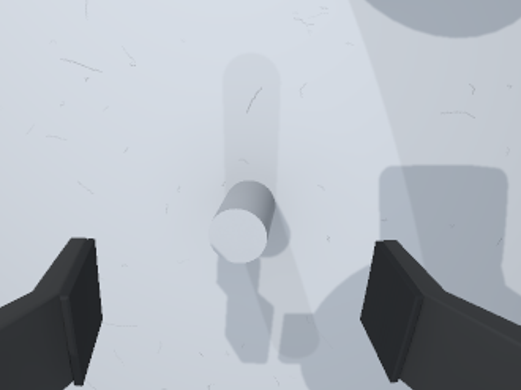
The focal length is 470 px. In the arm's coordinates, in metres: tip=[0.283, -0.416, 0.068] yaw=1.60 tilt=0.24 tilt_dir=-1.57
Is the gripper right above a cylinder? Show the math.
Cylinder: pixel (242, 223)
Going straight down, the gripper lands at: (270, 180)
Error right in the picture ≈ -0.006 m
Error up in the picture ≈ -0.006 m
Picture right, in the arm's axes = (cos(yaw), sin(yaw)) = (cos(1.60), sin(1.60)) = (-0.029, 1.000)
Picture up, in the arm's axes = (-sin(yaw), cos(yaw)) = (-1.000, -0.029)
Move = error right × picture right + error up × picture up = -0.006 × (-0.029, 1.000) + (-0.006) × (-1.000, -0.029) = (0.006, -0.006) m
New position = tip + move = (0.283, -0.416) + (0.006, -0.006) = (0.289, -0.422) m
Distance to move = √(0.006² + (-0.006)²) = 0.008 m
Lined up (within 0.02 m)? 0.008 < 0.02, so yes
